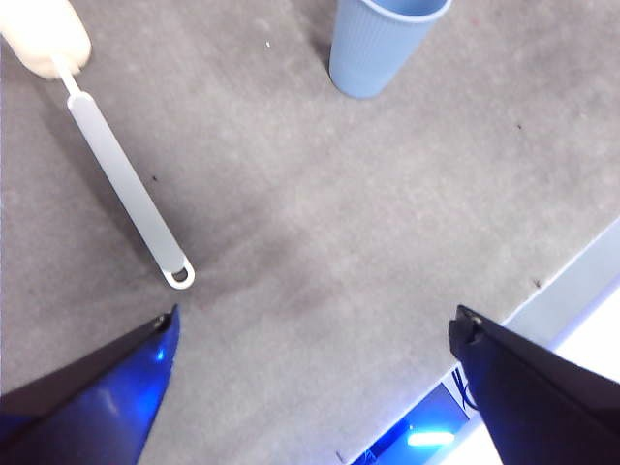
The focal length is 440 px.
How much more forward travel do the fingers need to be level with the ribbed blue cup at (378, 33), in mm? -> In the pointing direction, the distance still to close between the jaws and the ribbed blue cup at (378, 33) is 239 mm.
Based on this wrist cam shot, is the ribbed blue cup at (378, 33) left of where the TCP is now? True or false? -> false
